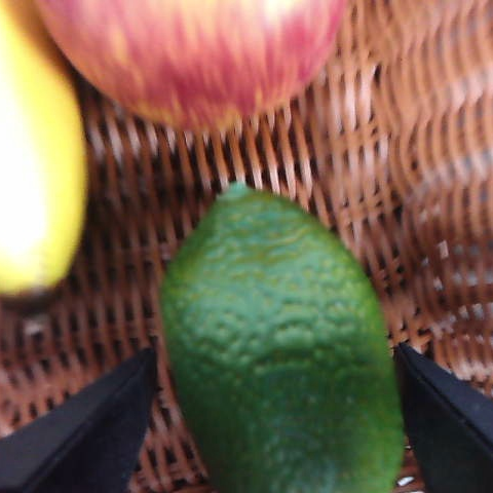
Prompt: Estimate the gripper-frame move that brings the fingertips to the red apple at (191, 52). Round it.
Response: left: 2 centimeters, up: 7 centimeters, back: 1 centimeter

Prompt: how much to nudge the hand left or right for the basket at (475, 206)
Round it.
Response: right: 5 centimeters

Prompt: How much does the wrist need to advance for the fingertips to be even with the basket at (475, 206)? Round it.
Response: 2 centimeters

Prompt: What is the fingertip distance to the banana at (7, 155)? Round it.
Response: 8 centimeters

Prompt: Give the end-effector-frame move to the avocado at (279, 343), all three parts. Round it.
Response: left: 0 centimeters, up: 2 centimeters, back: 2 centimeters

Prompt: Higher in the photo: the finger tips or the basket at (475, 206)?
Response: the basket at (475, 206)

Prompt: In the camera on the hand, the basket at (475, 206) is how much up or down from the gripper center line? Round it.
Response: up: 4 centimeters

